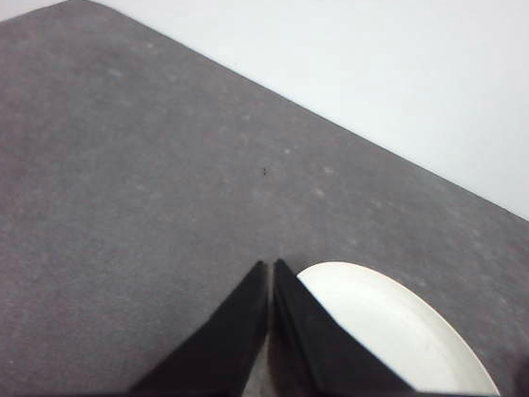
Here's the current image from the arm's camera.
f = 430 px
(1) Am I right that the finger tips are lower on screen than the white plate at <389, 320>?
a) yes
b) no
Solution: b
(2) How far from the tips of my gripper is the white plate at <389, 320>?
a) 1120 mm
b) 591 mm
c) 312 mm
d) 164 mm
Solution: c
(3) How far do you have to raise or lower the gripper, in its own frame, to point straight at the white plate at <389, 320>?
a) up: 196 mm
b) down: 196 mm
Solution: b
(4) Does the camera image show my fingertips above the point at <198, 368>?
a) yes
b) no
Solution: a
